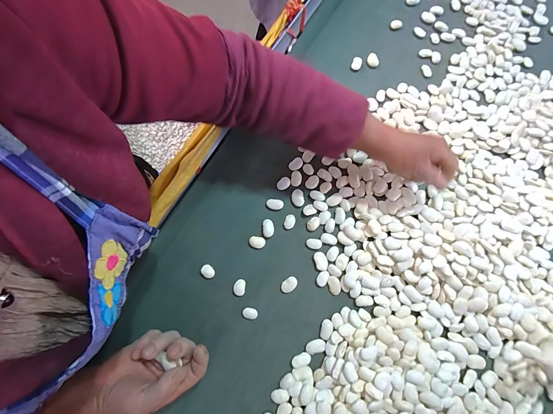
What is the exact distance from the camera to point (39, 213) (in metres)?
0.177

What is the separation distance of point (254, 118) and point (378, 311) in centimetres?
31.2

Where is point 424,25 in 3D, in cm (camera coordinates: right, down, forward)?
(26.5, -32.7, 49.7)

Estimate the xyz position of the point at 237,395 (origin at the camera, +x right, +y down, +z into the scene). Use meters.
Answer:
(-0.051, 0.251, 0.367)

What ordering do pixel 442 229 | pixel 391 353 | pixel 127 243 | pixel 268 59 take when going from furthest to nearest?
pixel 442 229, pixel 391 353, pixel 268 59, pixel 127 243

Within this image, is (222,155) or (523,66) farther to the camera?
(523,66)

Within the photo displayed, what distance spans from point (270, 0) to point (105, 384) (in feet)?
2.938

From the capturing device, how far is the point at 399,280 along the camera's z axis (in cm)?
39.6

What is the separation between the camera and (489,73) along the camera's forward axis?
47.8cm

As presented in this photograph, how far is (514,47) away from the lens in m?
0.492

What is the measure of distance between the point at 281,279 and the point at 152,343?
0.581 feet

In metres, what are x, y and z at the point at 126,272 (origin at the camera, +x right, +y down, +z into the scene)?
(-0.151, 0.066, 0.278)

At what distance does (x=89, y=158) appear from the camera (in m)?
0.203

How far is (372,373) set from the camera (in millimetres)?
353

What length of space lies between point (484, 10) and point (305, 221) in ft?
1.707

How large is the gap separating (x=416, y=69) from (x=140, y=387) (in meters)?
0.606

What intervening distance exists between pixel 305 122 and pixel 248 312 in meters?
0.264

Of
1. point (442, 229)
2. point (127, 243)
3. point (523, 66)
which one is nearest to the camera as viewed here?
point (127, 243)

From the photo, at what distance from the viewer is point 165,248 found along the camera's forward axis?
1.304 ft

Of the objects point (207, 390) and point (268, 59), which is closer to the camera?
point (268, 59)

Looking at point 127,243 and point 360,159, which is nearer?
point 127,243

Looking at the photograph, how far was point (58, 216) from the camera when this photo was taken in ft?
0.614

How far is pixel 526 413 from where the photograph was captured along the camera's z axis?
36.1cm
